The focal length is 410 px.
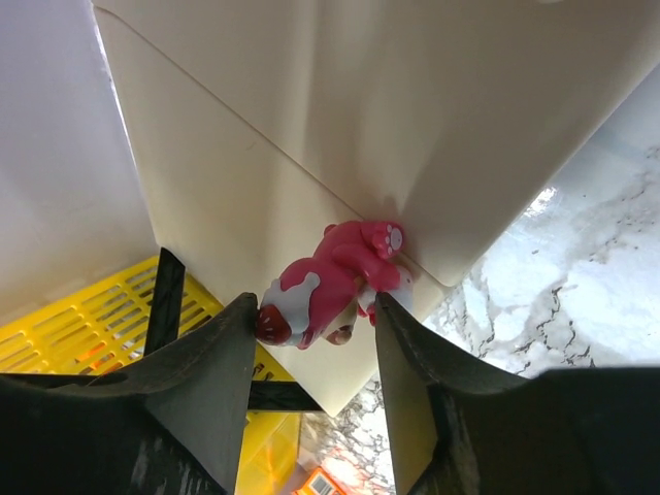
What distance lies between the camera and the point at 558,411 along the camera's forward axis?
0.119 ft

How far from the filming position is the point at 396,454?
10.4 cm

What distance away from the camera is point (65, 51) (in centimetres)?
30.1

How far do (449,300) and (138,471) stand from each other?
0.17 m

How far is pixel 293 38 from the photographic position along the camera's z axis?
0.461 feet

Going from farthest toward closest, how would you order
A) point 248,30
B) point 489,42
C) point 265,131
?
point 265,131, point 248,30, point 489,42

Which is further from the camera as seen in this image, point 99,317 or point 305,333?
point 99,317

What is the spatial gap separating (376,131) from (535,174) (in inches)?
2.11

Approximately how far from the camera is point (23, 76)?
0.966 feet

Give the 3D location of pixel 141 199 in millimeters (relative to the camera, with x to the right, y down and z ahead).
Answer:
(-211, -55, 445)

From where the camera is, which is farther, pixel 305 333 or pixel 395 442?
pixel 305 333

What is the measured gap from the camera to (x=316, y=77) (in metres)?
0.14

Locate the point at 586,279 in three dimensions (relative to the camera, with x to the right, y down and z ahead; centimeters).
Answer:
(9.3, 1.1, 14.7)

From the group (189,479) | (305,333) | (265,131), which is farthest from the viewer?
(265,131)

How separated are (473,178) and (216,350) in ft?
0.29

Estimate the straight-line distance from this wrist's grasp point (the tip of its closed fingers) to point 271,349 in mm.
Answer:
218

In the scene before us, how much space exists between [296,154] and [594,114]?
0.375 feet

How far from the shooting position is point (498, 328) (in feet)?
0.63

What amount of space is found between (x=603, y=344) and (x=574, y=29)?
0.12 meters

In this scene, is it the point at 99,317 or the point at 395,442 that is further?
the point at 99,317

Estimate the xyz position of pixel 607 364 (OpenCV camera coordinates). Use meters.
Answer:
(0.111, 0.047, 0.162)

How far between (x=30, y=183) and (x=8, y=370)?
0.18m

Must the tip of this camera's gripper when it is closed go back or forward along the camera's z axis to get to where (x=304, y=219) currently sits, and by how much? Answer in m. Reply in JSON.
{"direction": "forward", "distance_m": 0.053}

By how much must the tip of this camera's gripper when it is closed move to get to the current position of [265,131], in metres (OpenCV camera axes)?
(-0.024, -0.073, 0.034)

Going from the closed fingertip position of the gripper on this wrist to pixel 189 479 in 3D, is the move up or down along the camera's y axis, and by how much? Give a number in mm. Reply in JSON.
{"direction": "down", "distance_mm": 24}

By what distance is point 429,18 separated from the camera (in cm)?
10.5

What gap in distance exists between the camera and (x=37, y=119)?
0.32 m
